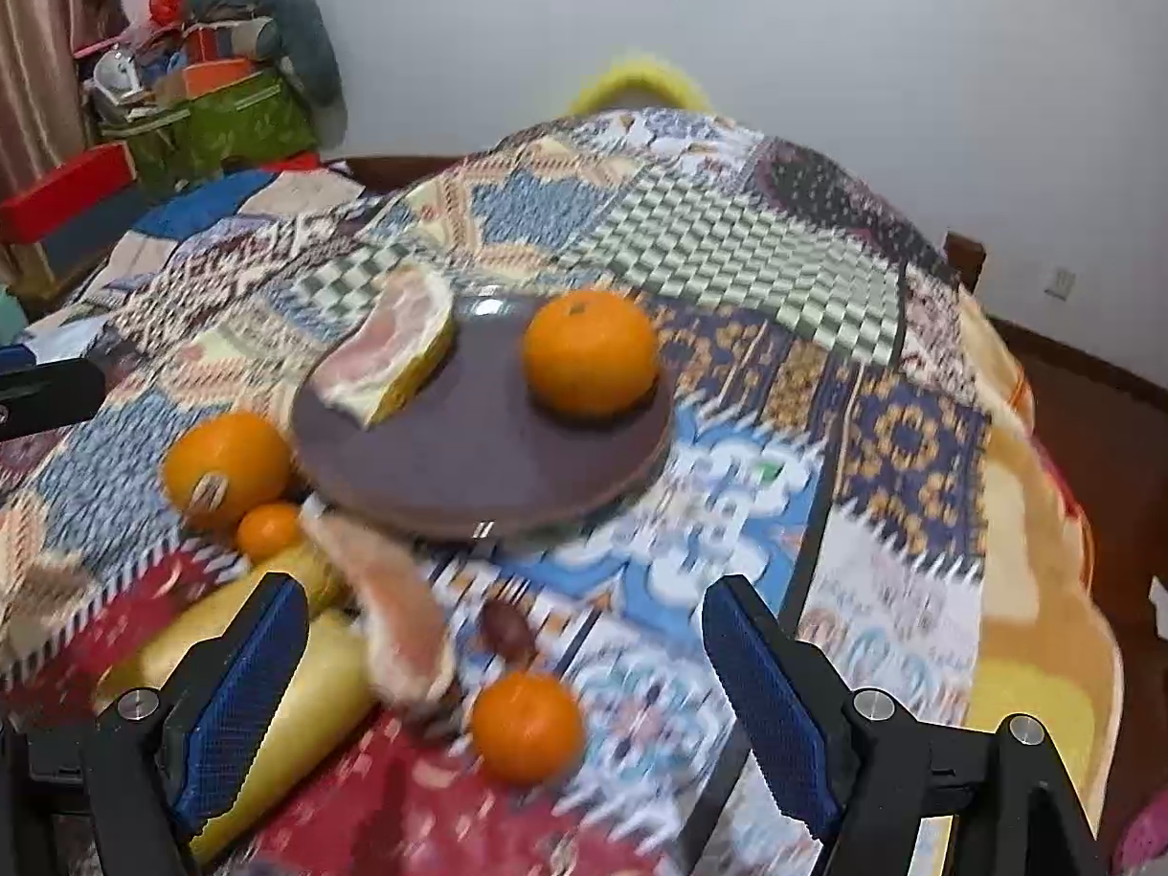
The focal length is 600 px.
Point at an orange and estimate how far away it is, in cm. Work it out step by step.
Pixel: (591, 349)
Edge pixels: (523, 355), (657, 355)
Size in the image = 657 - 523 = 134 px
Real size ≈ 6.3 cm
Distance = focal length · real size / size in the image = 600 · 6.3 / 134 = 28.2 cm
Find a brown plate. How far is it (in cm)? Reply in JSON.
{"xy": [468, 461], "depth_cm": 27.9}
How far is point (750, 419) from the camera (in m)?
0.286
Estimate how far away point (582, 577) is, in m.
0.225
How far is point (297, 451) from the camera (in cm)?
26.3
